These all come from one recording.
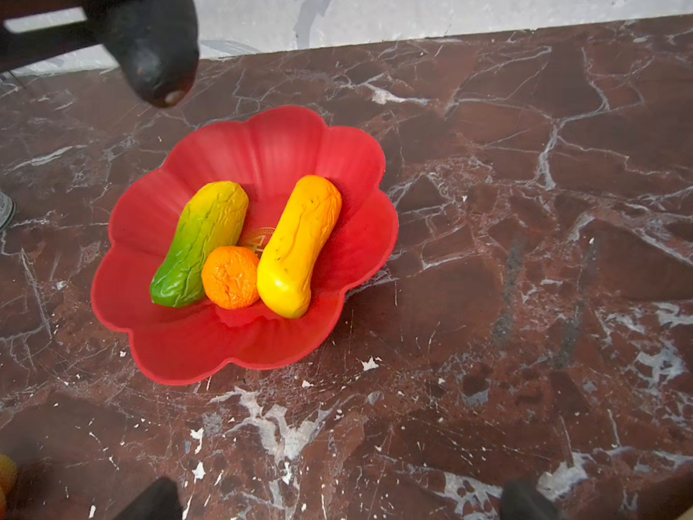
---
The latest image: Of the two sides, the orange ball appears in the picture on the left.
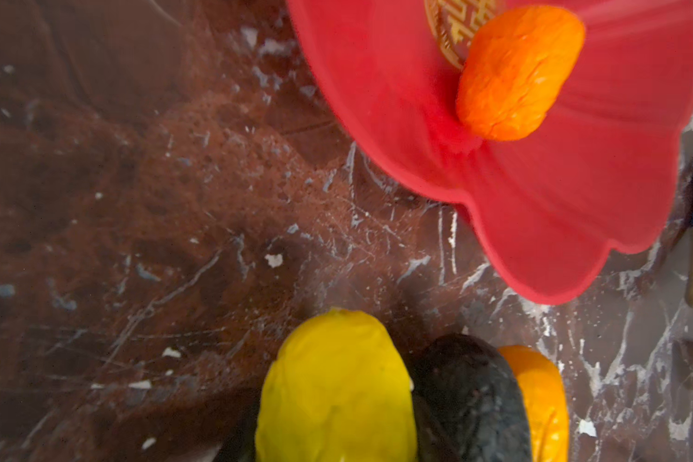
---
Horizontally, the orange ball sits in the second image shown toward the right.
